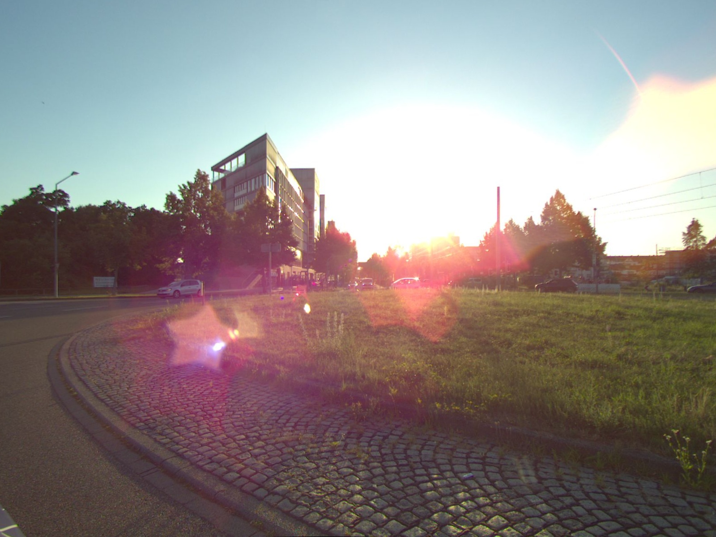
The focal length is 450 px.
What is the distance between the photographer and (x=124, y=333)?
35.4 ft

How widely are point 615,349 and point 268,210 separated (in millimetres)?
51422

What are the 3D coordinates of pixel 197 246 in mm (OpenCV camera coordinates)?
(-16785, -2208, 45514)

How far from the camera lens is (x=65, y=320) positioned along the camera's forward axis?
15.3m

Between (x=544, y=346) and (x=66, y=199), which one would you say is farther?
(x=66, y=199)

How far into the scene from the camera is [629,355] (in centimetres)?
634

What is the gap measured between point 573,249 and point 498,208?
35.0 metres

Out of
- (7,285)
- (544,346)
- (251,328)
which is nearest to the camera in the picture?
(544,346)

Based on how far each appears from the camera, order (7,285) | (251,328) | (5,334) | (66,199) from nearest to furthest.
(251,328) < (5,334) < (7,285) < (66,199)

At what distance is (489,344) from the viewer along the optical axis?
7655 mm

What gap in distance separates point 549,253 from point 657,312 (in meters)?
62.7

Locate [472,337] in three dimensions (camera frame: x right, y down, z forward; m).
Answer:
(2.17, 1.27, 8.70)

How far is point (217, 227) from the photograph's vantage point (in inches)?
1852

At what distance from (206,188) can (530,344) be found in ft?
154

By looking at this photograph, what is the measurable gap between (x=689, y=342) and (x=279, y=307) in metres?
12.3

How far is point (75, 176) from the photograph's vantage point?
117ft

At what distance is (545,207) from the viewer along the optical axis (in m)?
72.7

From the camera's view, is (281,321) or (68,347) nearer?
(68,347)

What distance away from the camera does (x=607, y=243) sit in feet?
228

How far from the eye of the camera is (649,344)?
7.67 m

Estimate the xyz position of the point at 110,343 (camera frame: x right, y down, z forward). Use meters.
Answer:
(-5.15, 1.52, 8.94)

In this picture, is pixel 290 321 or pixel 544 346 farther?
pixel 290 321

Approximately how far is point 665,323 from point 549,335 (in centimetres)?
421
